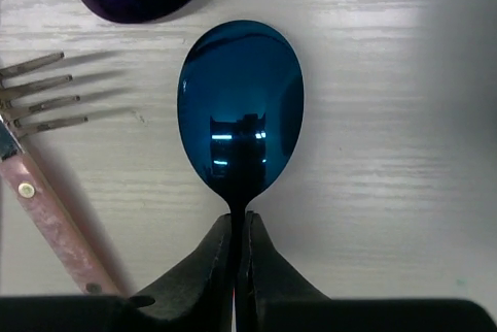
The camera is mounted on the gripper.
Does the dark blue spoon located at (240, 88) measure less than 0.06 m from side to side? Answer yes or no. yes
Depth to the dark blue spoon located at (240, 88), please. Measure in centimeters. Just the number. 12.8
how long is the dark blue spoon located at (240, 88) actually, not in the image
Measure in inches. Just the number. 2.6
